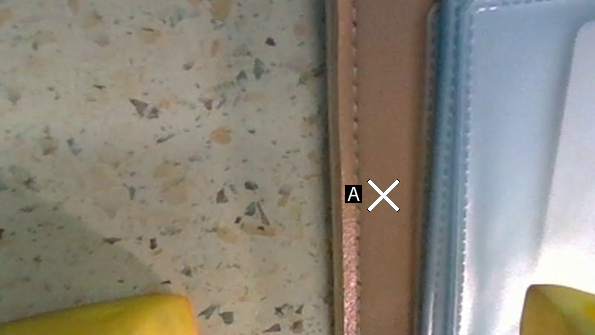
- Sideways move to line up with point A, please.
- Right: 0.006 m
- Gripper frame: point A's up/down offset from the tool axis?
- Up: 0.018 m
